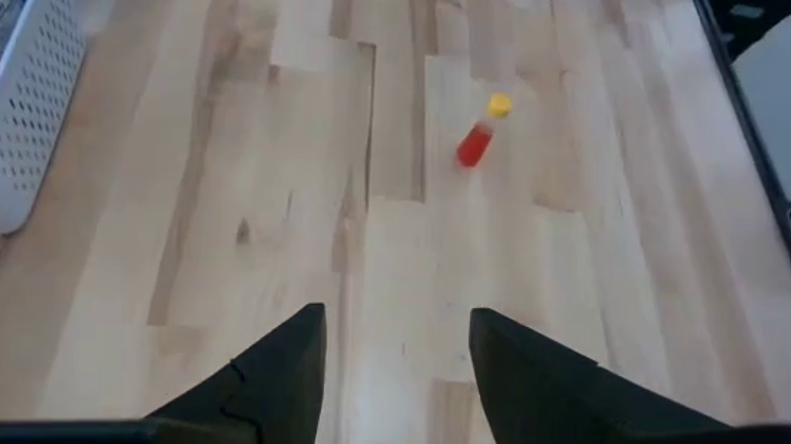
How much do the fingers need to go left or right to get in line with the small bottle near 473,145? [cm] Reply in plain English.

The lateral move that lines the hand up with the small bottle near 473,145 is 7.7 centimeters to the right.

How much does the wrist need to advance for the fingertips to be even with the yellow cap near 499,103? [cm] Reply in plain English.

Along where the gripper points, the separation between its tips and the yellow cap near 499,103 is 23.8 centimeters.

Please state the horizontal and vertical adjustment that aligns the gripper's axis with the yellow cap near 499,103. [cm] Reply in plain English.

The sideways and vertical offset from the gripper's axis to the yellow cap near 499,103 is 8.7 centimeters to the right and 3.6 centimeters up.

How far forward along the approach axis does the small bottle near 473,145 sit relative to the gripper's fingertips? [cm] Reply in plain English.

Counting only the direction the gripper points, the small bottle near 473,145 is ahead of the jaw tips by 26.3 centimeters.

